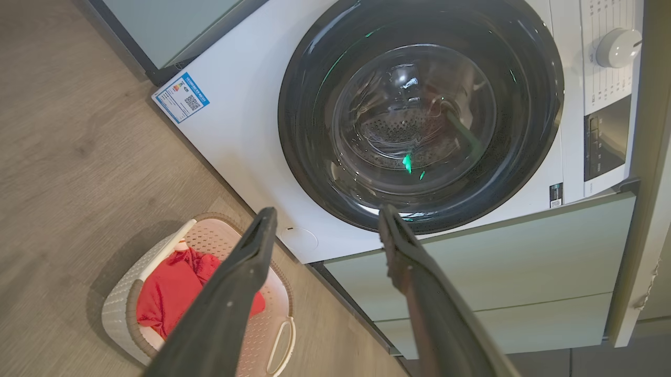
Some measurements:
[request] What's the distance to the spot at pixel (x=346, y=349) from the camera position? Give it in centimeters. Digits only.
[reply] 93.0
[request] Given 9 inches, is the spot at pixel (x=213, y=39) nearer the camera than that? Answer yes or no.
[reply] no
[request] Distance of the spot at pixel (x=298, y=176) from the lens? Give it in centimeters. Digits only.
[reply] 54.2
